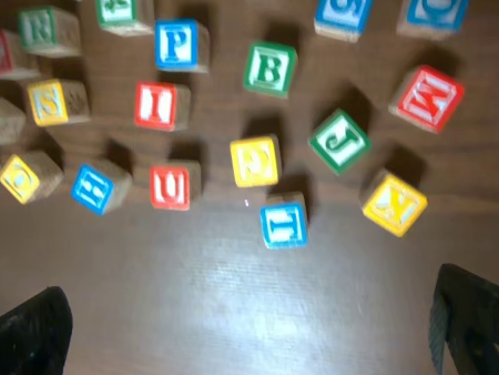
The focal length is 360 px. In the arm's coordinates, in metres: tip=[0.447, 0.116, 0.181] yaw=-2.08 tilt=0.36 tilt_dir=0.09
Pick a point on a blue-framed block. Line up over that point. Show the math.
Blue-framed block: at (337, 14)
Spot straight below the gripper: (291, 186)
Gap right in the picture: about 0.029 m
Gap up in the picture: about 0.115 m
Picture right, in the arm's axes = (cos(yaw), sin(yaw)) = (cos(-2.08), sin(-2.08)) = (-0.487, -0.873)
Picture up, in the arm's axes = (-sin(yaw), cos(yaw)) = (0.873, -0.487)
Move = gap right * picture right + gap up * picture up = 0.029 * (-0.487, -0.873) + 0.115 * (0.873, -0.487) = (0.086, -0.081) m
New position = tip + move = (0.447, 0.116) + (0.086, -0.081) = (0.533, 0.035) m
Distance to move = sqrt(0.086^2 + (-0.081)^2) = 0.118 m
Lined up before moving (within 0.02 m)? 0.118 >= 0.02, so no
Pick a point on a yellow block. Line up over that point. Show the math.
Yellow block: at (396, 203)
Spot straight below the gripper: (291, 186)
Gap right in the picture: about 0.071 m
Gap up in the picture: about -0.004 m
Picture right, in the arm's axes = (cos(yaw), sin(yaw)) = (cos(-2.08), sin(-2.08)) = (-0.487, -0.873)
Picture up, in the arm's axes = (-sin(yaw), cos(yaw)) = (0.873, -0.487)
Move = gap right * picture right + gap up * picture up = 0.071 * (-0.487, -0.873) + (-0.004) * (0.873, -0.487) = (-0.038, -0.060) m
New position = tip + move = (0.447, 0.116) + (-0.038, -0.060) = (0.409, 0.056) m
Distance to move = sqrt((-0.038)^2 + (-0.060)^2) = 0.071 m
Lined up before moving (within 0.02 m)? 0.071 >= 0.02, so no
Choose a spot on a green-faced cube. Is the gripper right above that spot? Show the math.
Green-faced cube: at (339, 142)
Spot straight below the gripper: (291, 186)
Gap right in the picture: about 0.033 m
Gap up in the picture: about 0.036 m
Picture right, in the arm's axes = (cos(yaw), sin(yaw)) = (cos(-2.08), sin(-2.08)) = (-0.487, -0.873)
Picture up, in the arm's axes = (-sin(yaw), cos(yaw)) = (0.873, -0.487)
Move = gap right * picture right + gap up * picture up = 0.033 * (-0.487, -0.873) + 0.036 * (0.873, -0.487) = (0.015, -0.046) m
New position = tip + move = (0.447, 0.116) + (0.015, -0.046) = (0.462, 0.070) m
Distance to move = sqrt(0.015^2 + (-0.046)^2) = 0.048 m
Lined up (within 0.02 m)? 0.048 >= 0.02, so no
